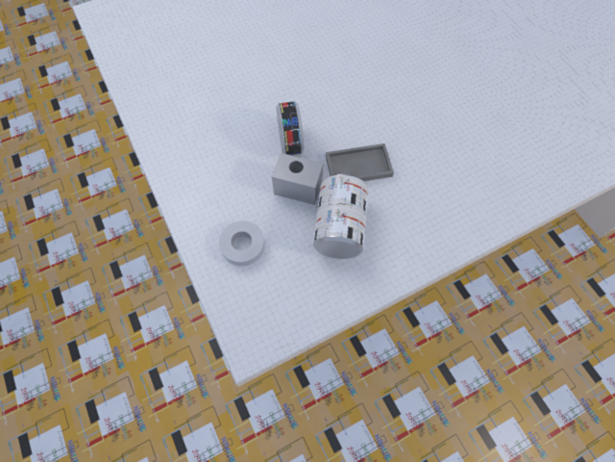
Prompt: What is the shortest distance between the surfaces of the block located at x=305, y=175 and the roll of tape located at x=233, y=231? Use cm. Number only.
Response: 6.8

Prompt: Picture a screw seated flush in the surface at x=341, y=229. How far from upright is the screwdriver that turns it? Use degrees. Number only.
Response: 3

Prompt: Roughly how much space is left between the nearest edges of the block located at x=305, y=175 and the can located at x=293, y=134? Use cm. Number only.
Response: 1.3

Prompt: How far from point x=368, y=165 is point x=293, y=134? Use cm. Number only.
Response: 14.1

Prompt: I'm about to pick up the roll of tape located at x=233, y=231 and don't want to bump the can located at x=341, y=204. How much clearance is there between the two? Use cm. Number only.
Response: 7.7

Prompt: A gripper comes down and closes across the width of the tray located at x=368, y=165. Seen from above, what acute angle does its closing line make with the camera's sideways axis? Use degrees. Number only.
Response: 80

